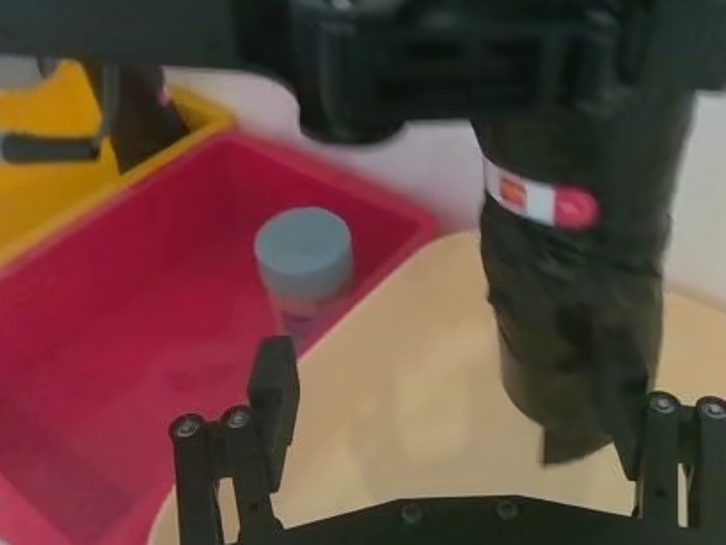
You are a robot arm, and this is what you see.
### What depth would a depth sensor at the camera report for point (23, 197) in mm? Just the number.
544

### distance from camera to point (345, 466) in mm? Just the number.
362

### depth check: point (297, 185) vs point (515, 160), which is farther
point (297, 185)

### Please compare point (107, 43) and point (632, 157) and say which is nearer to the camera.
point (632, 157)

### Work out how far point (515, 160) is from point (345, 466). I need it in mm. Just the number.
261

